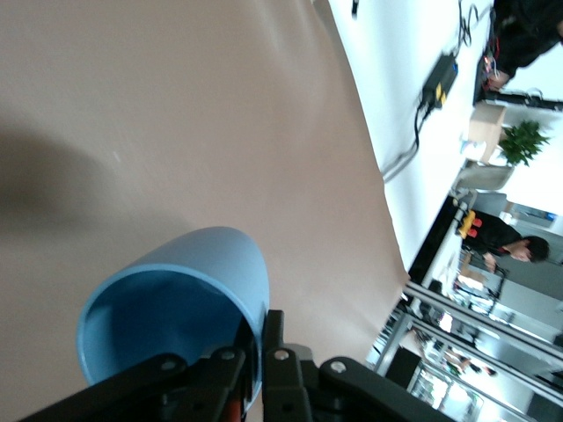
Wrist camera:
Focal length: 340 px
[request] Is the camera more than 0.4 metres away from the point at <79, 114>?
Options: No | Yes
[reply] No
